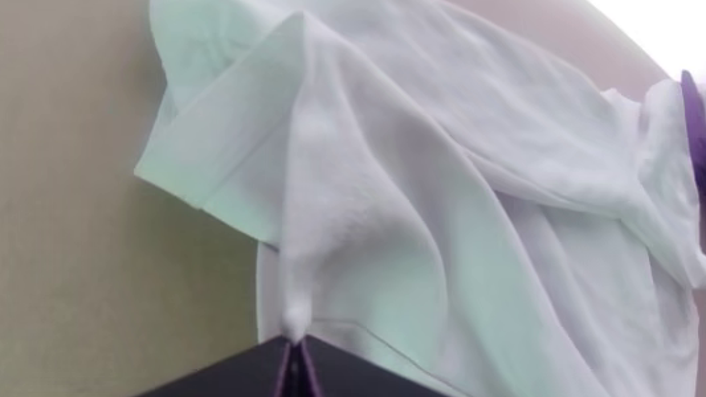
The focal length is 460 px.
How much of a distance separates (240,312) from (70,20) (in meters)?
0.150

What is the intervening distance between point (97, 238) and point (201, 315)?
50 millimetres

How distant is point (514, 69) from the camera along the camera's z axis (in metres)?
0.292

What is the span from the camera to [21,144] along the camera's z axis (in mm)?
143

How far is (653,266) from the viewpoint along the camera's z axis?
35.8 cm

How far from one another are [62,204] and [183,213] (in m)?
0.048

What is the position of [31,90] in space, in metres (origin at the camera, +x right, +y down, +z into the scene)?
(-0.129, -0.047, 0.149)

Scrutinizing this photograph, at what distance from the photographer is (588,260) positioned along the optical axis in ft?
0.982

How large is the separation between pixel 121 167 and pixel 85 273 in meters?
0.044

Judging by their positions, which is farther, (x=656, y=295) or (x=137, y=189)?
(x=656, y=295)

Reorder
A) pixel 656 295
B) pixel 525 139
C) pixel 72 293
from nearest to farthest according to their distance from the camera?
pixel 72 293 → pixel 525 139 → pixel 656 295

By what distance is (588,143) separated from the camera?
313mm

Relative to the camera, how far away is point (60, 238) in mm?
143

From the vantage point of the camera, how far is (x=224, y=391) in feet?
0.203

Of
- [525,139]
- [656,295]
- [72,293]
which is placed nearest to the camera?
[72,293]

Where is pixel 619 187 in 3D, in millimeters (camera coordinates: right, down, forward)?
(207, -12, 311)

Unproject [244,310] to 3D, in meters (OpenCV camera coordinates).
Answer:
(-0.042, 0.044, 0.173)

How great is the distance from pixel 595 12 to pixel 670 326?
370 millimetres

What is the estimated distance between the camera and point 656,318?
0.334 meters

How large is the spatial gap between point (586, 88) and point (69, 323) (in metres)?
0.374

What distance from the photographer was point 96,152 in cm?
15.8

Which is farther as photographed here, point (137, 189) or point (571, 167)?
point (571, 167)
